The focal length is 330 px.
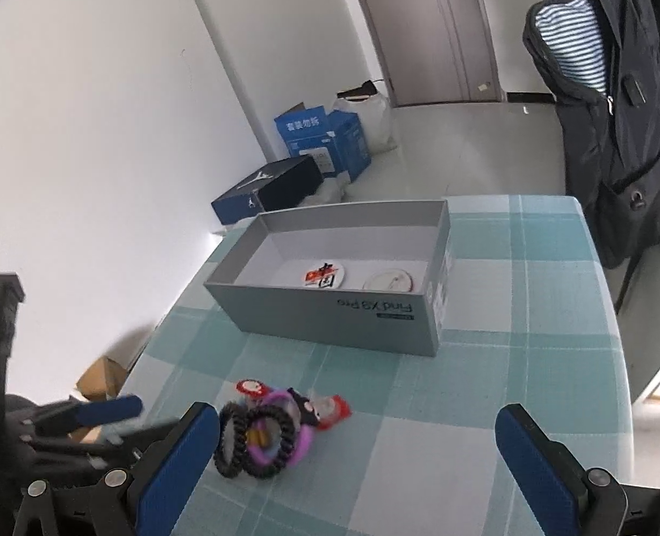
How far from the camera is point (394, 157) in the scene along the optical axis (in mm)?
1554

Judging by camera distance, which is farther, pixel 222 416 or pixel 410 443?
pixel 222 416

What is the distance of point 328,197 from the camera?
118.9 cm

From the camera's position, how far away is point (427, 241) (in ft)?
0.861

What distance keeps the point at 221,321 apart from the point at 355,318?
16.9 cm

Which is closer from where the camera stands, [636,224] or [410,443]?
[410,443]

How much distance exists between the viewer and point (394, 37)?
1.961 m

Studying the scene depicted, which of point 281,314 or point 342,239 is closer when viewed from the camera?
point 281,314

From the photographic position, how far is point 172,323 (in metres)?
0.350

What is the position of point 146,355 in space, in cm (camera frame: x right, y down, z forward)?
(-21.0, 9.2, 32.5)

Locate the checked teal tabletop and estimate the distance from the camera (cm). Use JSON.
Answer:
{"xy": [485, 420], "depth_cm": 16.3}

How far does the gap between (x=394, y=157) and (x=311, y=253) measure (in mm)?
1376

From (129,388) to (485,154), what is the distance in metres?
1.517

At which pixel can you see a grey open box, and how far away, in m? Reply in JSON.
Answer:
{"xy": [345, 313], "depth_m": 0.211}

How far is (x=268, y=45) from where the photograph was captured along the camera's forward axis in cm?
133.1

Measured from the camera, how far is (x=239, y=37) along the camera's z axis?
118.2cm

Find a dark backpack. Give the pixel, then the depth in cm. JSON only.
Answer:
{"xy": [614, 114], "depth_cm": 25.8}

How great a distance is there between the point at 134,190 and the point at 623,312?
4.389ft

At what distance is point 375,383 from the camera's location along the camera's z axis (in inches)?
8.34

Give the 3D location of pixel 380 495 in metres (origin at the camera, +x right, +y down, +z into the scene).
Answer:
(0.026, 0.127, 0.153)
